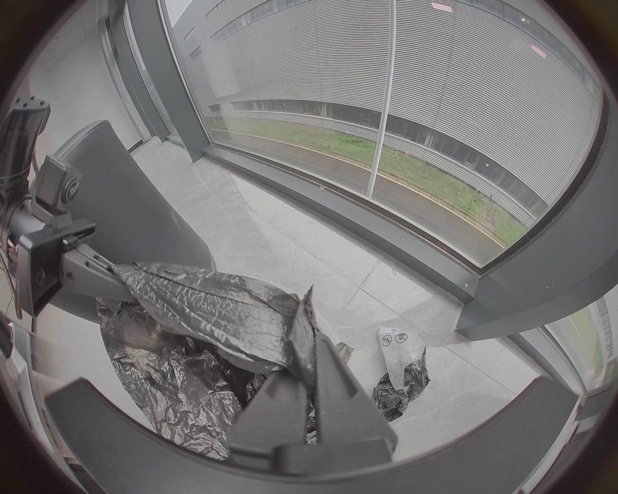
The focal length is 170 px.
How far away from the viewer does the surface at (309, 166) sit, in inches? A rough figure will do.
Approx. 21 in.
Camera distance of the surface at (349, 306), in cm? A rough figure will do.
Approx. 37 cm.
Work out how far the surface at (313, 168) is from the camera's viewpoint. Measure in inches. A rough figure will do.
Approx. 20 in.
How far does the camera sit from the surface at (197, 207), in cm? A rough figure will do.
Approx. 62 cm.
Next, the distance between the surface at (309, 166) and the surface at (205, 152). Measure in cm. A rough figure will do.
Approx. 77 cm.
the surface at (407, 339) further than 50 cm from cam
No.
